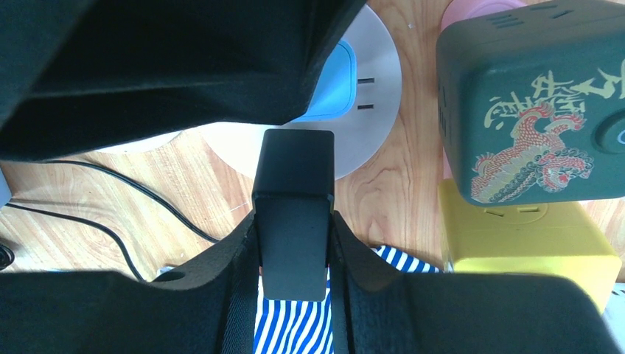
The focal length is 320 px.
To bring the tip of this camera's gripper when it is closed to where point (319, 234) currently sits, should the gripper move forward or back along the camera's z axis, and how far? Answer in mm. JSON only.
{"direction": "back", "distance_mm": 29}

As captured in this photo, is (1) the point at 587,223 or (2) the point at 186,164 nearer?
(1) the point at 587,223

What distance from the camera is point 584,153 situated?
9.7 centimetres

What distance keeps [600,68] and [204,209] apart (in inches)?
8.20

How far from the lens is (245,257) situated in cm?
8.9

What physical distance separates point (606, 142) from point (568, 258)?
53 millimetres

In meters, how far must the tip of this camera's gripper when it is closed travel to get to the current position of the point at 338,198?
0.074

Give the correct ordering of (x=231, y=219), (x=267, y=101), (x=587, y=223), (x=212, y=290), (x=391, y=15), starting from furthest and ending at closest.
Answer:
(x=231, y=219)
(x=391, y=15)
(x=587, y=223)
(x=267, y=101)
(x=212, y=290)

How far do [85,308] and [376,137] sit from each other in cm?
14.6

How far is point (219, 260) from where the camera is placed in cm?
8.7

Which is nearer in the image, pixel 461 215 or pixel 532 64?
pixel 532 64

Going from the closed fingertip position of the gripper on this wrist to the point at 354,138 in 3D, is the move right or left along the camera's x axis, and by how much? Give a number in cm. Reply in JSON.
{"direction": "right", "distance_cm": 2.9}

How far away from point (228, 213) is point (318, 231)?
0.119 meters

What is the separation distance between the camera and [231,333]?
0.071 metres

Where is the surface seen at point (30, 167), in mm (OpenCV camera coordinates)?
(-174, -5, 196)

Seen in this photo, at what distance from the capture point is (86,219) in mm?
207

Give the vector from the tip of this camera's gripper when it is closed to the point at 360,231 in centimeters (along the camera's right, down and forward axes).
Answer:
(4.3, 2.2, 8.6)

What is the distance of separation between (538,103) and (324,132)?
0.074 m

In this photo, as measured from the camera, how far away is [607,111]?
3.51 inches

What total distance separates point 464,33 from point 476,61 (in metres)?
0.028

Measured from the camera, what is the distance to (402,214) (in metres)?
0.228

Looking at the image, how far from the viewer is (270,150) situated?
0.409 ft

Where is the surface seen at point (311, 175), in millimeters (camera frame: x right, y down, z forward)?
(1, 0, 116)

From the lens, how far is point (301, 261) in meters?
0.130

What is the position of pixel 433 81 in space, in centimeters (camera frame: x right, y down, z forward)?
(6.9, -5.3, 17.7)

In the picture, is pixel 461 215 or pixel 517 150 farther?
pixel 461 215

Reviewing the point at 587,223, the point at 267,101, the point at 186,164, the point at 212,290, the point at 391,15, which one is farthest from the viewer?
the point at 186,164
